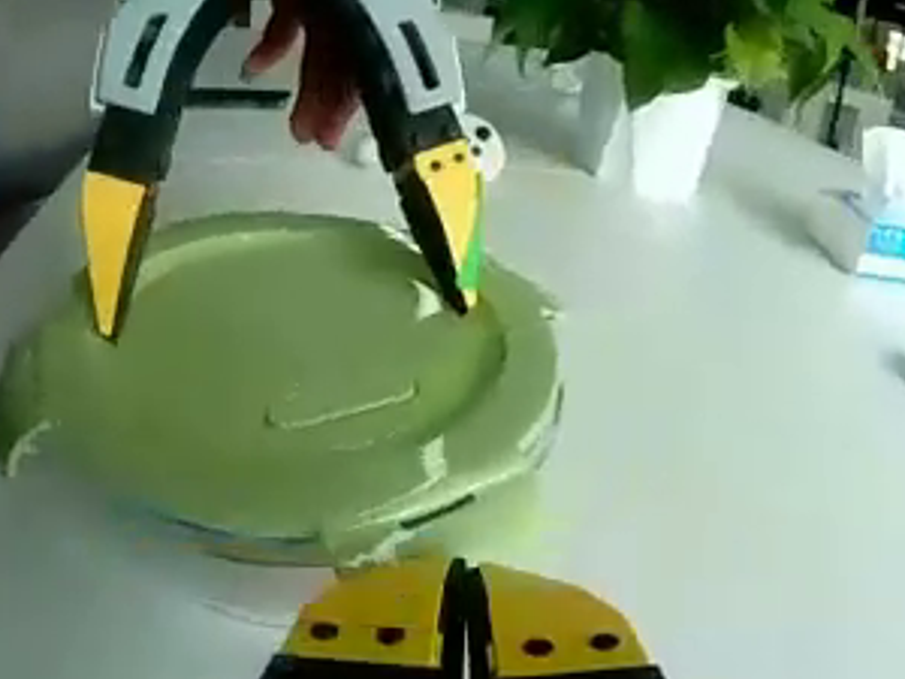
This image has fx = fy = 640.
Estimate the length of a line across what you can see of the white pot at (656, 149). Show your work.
True size ≈ 13.4 cm
Opposite edges: (582, 119), (709, 144)
Size in the image = √((709 - 582)² + (144 - 119)²) = 129 px
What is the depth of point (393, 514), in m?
0.133
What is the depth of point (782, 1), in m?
0.439
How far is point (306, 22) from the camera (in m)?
0.231
